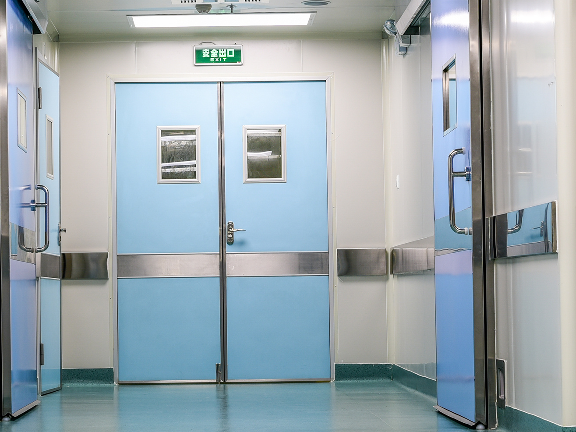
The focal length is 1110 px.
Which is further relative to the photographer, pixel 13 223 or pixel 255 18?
pixel 255 18

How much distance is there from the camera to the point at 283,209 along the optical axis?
353 inches

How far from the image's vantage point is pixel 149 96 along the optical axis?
8894 mm

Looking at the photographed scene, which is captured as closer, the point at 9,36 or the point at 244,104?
the point at 9,36

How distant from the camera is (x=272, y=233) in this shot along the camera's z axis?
8.93 m

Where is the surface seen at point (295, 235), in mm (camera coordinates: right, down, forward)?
(56, 157, 8955)

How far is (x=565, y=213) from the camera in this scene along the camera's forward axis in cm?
443

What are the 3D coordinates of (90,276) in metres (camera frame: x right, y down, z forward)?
(-1.58, 0.48, 8.76)

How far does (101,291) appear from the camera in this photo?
28.8ft

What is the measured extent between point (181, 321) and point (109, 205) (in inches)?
43.2

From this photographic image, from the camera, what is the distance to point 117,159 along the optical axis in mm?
8850

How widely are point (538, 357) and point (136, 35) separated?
5.07 meters

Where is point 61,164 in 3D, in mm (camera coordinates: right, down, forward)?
(-1816, -409, 8787)

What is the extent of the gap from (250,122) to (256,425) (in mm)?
3694

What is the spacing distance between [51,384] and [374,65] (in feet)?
11.9

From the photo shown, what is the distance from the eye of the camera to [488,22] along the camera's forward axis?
219 inches

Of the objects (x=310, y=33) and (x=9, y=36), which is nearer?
(x=9, y=36)

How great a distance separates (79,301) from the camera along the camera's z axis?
28.7 ft

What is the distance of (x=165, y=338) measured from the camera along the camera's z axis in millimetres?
8791

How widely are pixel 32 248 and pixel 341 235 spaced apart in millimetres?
2923

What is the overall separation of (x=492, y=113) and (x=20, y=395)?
3.14m
